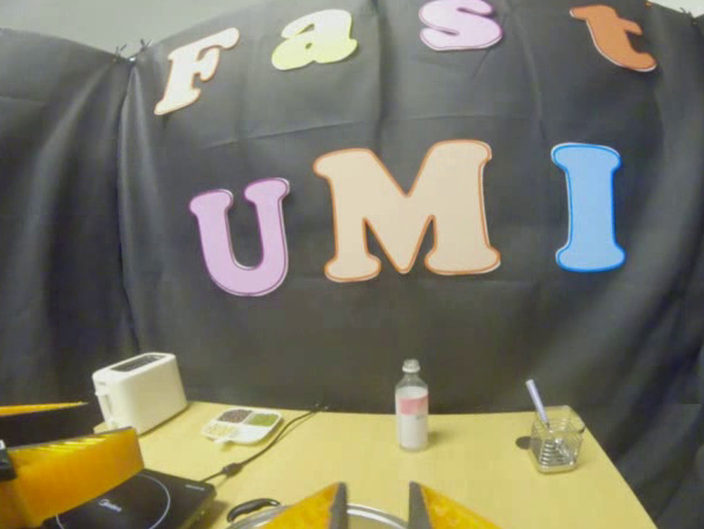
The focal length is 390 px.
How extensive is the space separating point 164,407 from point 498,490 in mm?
731

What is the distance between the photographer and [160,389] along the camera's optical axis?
2.446ft

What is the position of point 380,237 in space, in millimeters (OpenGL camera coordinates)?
(60, 66, -815)

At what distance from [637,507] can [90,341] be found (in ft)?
4.181

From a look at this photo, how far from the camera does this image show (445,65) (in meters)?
0.784

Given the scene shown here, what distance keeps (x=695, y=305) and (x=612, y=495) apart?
1.987ft

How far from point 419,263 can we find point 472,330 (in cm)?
20.0

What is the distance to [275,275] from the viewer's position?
863mm

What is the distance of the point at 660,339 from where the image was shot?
67.6cm

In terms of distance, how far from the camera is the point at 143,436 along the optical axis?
0.648 m

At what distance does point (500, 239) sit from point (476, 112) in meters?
0.338

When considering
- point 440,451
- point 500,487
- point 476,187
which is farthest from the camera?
point 476,187

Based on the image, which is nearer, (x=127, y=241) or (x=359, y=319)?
(x=359, y=319)

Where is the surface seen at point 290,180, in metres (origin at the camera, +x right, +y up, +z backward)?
(-0.143, 0.226, -0.859)

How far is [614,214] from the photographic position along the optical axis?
0.709 m

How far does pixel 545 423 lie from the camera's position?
0.516 m

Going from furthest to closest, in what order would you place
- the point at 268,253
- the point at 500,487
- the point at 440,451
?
the point at 268,253, the point at 440,451, the point at 500,487

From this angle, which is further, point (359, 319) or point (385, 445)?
point (359, 319)

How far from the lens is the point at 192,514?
0.361 m

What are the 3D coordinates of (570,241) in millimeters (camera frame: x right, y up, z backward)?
(473, 76, -735)

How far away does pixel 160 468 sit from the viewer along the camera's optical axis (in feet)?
1.754

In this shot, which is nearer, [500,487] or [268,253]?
[500,487]

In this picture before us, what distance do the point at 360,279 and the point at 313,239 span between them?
0.486 ft
